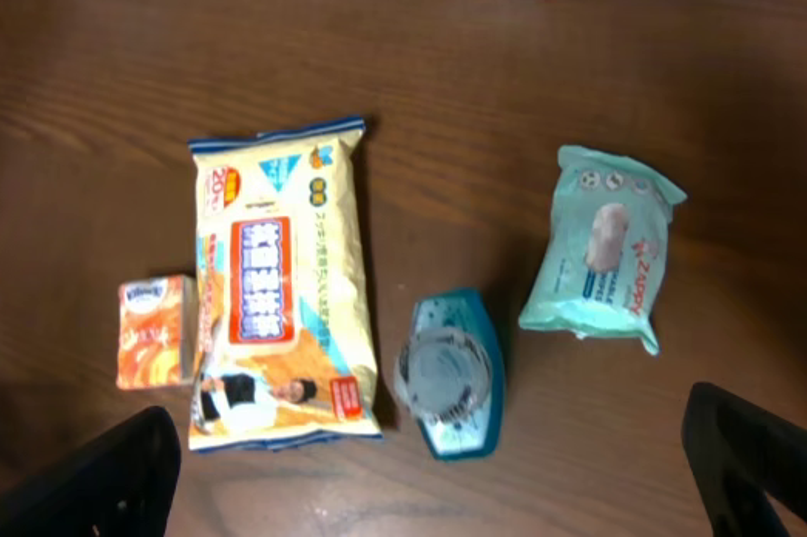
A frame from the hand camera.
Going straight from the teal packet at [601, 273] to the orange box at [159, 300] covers 11.4 in.
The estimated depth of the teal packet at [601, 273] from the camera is 11.7 in.
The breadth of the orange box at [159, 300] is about 2.1 in.
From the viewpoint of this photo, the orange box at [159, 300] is 13.5 in away.
